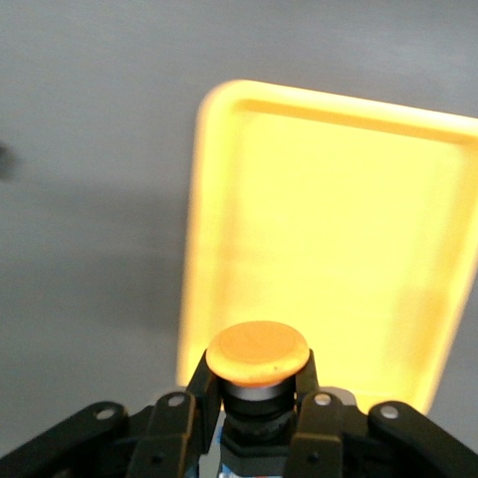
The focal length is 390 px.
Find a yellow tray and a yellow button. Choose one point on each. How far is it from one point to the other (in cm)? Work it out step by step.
Yellow tray: pixel (343, 209), depth ≈ 37.5 cm
Yellow button: pixel (251, 354), depth ≈ 14.1 cm
Difference in the image plane ≈ 10.3 cm
Depth difference = 37.5 - 14.1 = 23.4 cm
Distance = √(difference in the image plane² + depth difference²) = √(10.3² + 23.4²) = 25.6 cm
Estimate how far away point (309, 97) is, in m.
0.315
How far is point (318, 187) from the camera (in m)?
0.368
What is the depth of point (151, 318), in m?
0.419
